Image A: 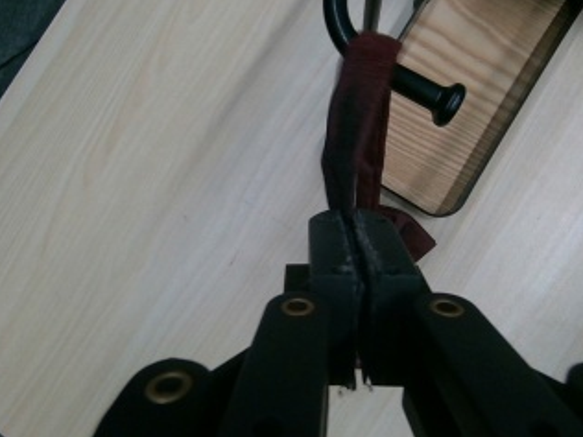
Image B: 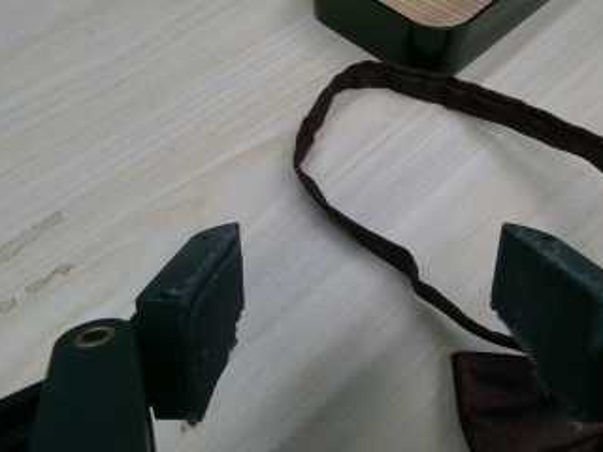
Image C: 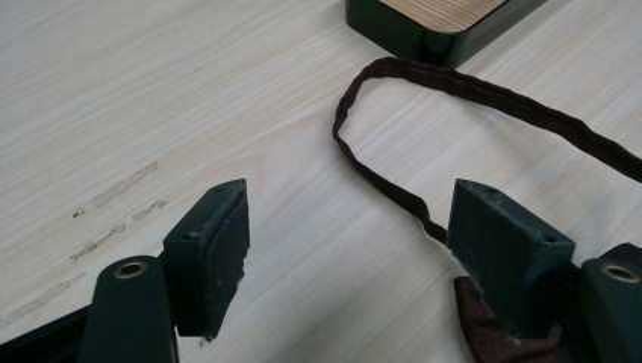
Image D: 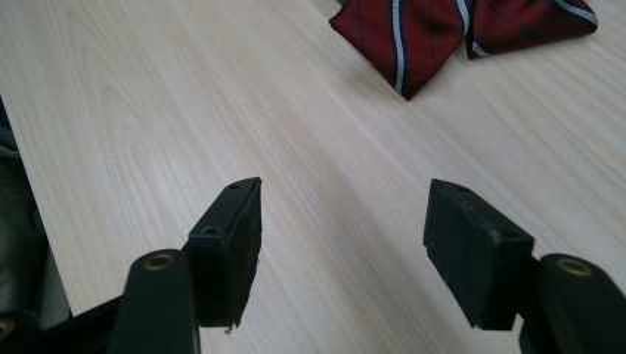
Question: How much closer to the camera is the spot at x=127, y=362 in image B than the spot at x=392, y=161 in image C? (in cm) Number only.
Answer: 11.5

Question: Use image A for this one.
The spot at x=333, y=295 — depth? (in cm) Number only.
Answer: 8.1

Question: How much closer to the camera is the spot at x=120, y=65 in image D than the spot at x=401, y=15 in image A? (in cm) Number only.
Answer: 8.4

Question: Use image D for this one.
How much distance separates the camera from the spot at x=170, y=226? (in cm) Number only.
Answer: 18.0

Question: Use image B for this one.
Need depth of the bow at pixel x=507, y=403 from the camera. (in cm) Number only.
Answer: 12.1

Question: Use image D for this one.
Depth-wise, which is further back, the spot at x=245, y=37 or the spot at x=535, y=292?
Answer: spot at x=245, y=37

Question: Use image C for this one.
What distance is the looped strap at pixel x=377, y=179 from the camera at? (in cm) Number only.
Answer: 16.7

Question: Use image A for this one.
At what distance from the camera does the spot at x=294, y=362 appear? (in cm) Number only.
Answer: 5.9

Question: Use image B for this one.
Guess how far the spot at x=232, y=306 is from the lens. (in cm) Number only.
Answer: 9.6

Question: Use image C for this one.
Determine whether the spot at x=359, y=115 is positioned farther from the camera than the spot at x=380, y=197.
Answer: yes

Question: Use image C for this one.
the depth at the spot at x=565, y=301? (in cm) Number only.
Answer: 6.7

